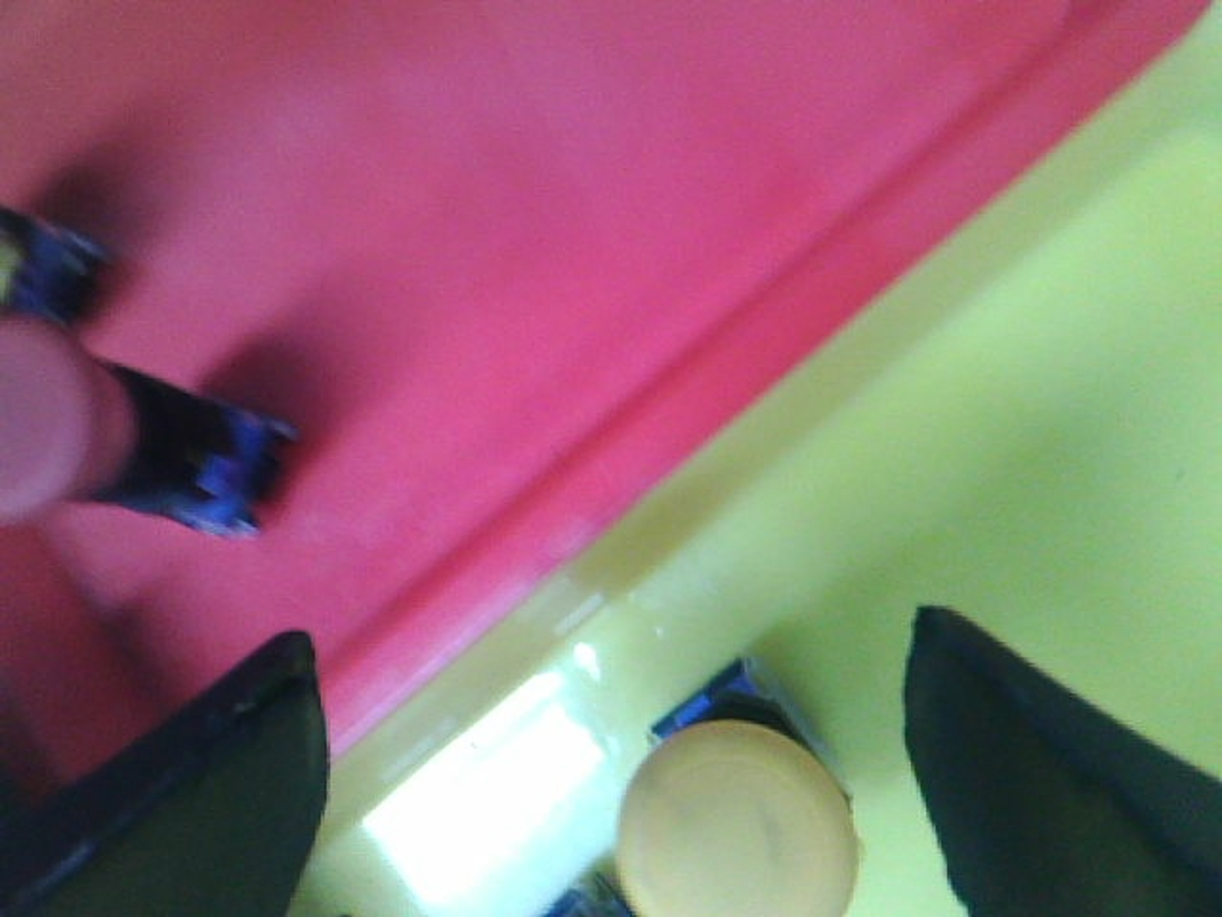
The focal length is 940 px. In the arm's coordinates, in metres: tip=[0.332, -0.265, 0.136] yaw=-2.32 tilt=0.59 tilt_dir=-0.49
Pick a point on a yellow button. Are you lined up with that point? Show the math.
Yellow button: pixel (736, 822)
Going straight down, the gripper lands at: (708, 666)
Gap right in the picture: about 0.008 m
Gap up in the picture: about -0.022 m
Picture right, in the arm's axes = (cos(yaw), sin(yaw)) = (cos(-2.32), sin(-2.32)) = (-0.681, -0.732)
Picture up, in the arm's axes = (-sin(yaw), cos(yaw)) = (0.732, -0.681)
Move = gap right * picture right + gap up * picture up = 0.008 * (-0.681, -0.732) + (-0.022) * (0.732, -0.681) = (-0.022, 0.009) m
Goal = tip + move = (0.332, -0.265) + (-0.022, 0.009) = (0.310, -0.256) m
Length of the move = sqrt((-0.022)^2 + 0.009^2) = 0.024 m
Lined up (within 0.02 m)? 0.024 >= 0.02, so no
